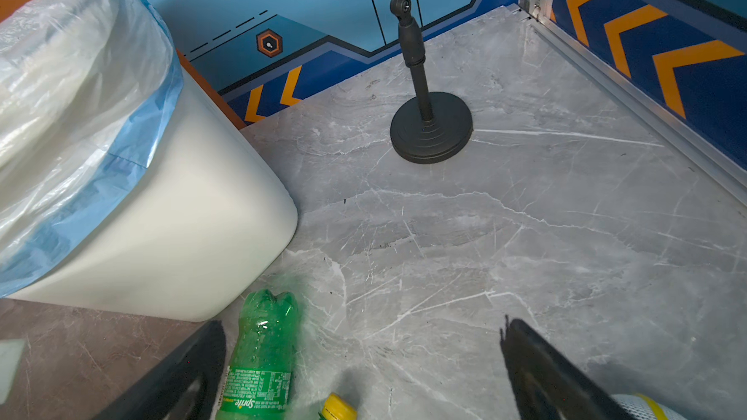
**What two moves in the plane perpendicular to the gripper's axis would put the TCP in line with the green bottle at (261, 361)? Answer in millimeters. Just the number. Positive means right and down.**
(-93, 180)

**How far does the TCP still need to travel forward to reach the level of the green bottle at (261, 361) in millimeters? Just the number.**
102

